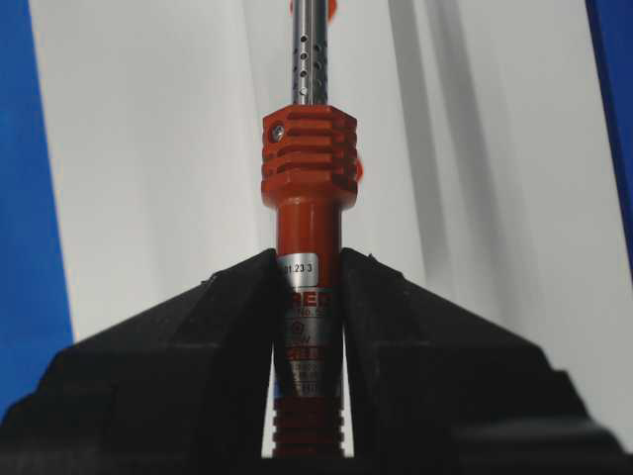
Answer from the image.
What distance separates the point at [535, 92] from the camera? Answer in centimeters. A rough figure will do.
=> Approximately 26 cm.
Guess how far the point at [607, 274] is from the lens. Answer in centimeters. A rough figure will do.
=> 25 cm or so.
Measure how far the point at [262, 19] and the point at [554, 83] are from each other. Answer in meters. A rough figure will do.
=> Approximately 0.12 m.
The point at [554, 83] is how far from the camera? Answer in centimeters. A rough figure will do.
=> 26 cm.
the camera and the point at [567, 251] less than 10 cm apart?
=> No.
